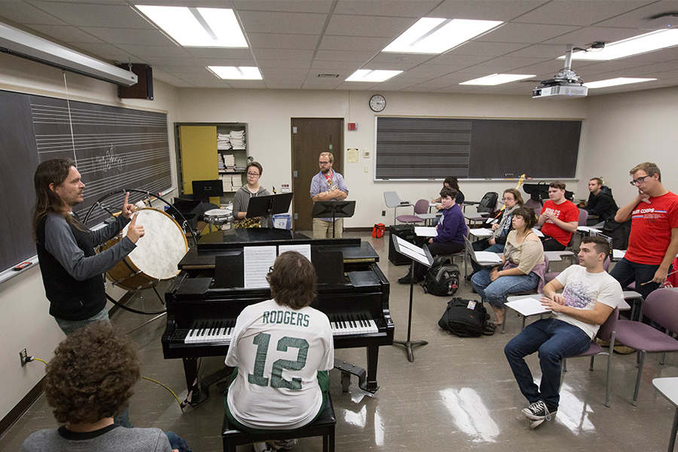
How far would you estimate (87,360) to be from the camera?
1.02 meters

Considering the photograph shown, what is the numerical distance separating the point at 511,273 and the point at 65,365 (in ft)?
11.6

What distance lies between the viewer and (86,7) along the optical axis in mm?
2512

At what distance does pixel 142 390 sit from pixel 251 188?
2370 millimetres

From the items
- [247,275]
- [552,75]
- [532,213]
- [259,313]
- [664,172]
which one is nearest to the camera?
[259,313]

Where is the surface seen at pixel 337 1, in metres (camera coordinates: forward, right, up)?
(2.43, -0.01, 1.42)

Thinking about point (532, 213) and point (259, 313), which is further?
point (532, 213)

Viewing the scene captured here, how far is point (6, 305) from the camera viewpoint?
8.11 ft

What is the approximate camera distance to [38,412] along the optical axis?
2.60 metres

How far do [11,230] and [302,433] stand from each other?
2386 millimetres

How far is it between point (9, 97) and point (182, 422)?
245 cm

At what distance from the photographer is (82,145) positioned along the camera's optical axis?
350cm

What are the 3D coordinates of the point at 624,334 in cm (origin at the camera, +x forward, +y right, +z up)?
(274, 204, -77)

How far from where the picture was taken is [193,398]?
8.71ft

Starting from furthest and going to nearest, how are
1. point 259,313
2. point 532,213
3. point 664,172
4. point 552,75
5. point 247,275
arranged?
point 664,172 → point 552,75 → point 532,213 → point 247,275 → point 259,313

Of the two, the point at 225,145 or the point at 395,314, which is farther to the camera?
the point at 225,145

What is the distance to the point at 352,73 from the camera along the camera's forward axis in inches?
202

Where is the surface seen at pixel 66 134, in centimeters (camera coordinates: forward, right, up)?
(326, -232, 78)

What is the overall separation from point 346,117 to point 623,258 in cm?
500

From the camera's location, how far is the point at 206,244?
9.32ft

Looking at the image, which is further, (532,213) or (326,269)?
(532,213)

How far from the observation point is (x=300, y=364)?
1659mm

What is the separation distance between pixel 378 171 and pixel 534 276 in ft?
14.1
